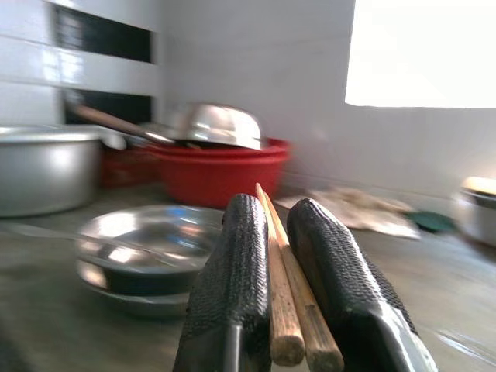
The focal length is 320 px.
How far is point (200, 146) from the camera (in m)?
0.521
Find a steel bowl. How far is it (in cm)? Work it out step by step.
Position in the image: (222, 124)
Edges: (172, 119), (259, 129)
Apparent size = sqrt((259 - 172)**2 + (129 - 119)**2) = 88 px
Actual size ~ 16.2 cm
Depth = focal length * actual size / apparent size = 320 * 16.2 / 88 = 58.9 cm
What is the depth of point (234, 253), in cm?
6.7
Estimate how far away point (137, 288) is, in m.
0.233
